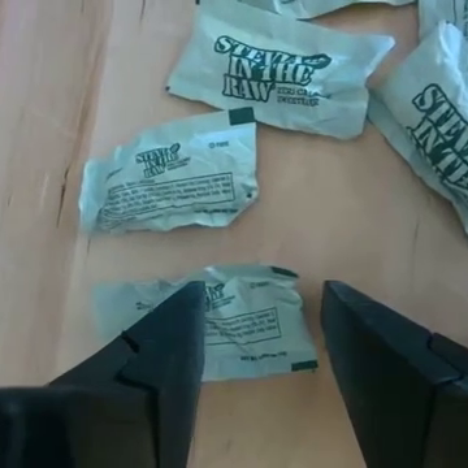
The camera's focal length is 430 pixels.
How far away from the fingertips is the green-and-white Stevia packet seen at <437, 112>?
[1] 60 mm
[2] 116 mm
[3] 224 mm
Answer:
1
